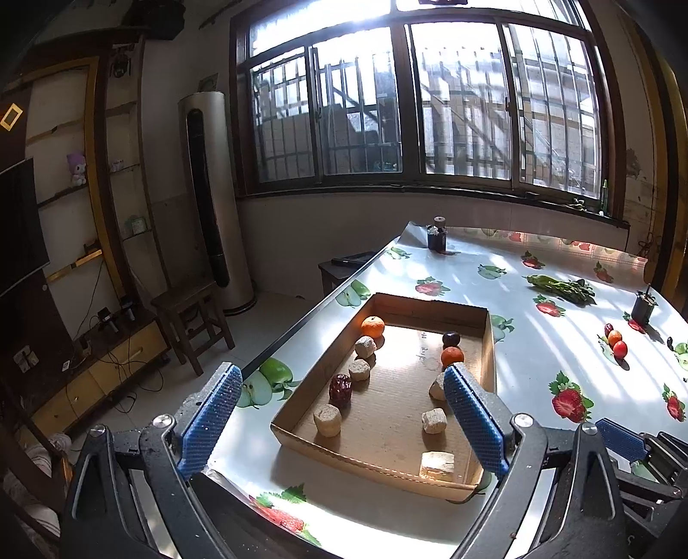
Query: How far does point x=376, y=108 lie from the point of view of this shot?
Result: It's roughly 1.355 m from the lens.
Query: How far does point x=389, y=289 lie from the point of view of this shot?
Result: It's roughly 0.552 m from the lens.
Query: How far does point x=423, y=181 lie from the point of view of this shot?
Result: It's roughly 1.431 m from the lens.
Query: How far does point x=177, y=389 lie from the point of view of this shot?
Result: It's roughly 1.244 m from the lens.
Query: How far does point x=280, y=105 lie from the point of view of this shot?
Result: It's roughly 1.586 m from the lens.
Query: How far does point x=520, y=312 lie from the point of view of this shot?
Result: It's roughly 0.423 m from the lens.
